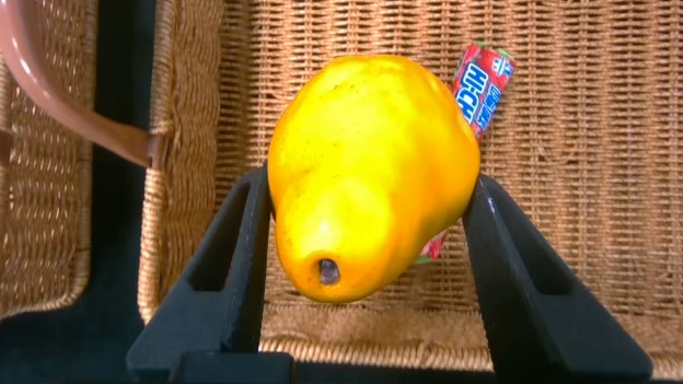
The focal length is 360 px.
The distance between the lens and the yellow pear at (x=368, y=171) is 8.8 centimeters.
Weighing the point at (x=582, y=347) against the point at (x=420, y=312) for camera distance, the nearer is the point at (x=582, y=347).
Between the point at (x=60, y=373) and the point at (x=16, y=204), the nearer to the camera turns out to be the point at (x=16, y=204).
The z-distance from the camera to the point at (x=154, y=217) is 16.7 centimeters.
